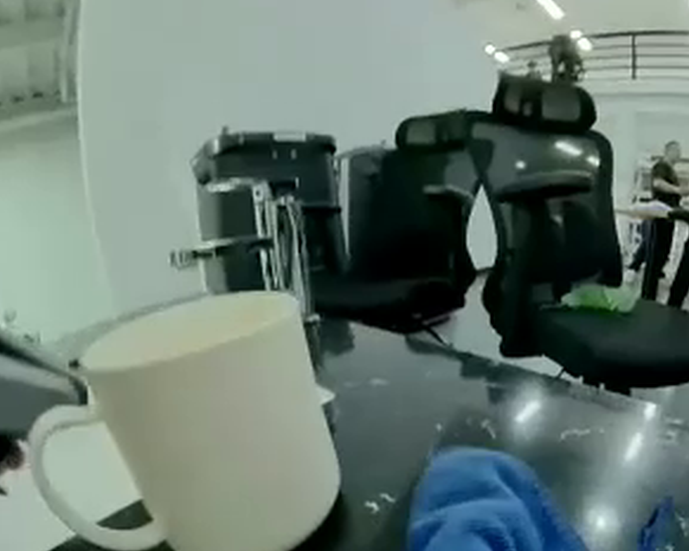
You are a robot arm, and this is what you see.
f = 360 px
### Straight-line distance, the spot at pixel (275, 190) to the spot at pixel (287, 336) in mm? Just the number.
342

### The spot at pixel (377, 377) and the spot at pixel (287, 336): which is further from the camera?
spot at pixel (377, 377)

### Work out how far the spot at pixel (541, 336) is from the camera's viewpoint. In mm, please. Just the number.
656

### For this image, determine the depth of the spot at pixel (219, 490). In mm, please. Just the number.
114

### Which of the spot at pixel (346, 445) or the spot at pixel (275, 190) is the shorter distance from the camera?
spot at pixel (346, 445)

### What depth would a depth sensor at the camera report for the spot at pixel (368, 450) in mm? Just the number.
189

